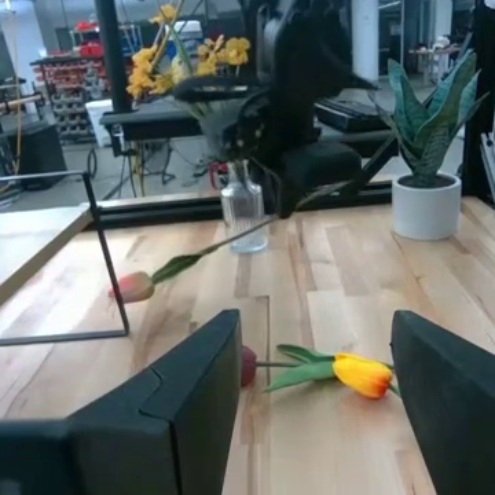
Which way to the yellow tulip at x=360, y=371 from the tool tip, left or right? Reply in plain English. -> Relative to my fingers, the yellow tulip at x=360, y=371 is on my right.
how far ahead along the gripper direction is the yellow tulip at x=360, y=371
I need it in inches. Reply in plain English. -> Measured along the approach axis, the fingertips are short of the yellow tulip at x=360, y=371 by 9.1in.
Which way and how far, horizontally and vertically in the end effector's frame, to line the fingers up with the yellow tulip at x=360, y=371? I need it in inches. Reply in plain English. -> The in-plane displacement from the gripper axis to the yellow tulip at x=360, y=371 amounts to 2.4in to the right and 6.8in down.
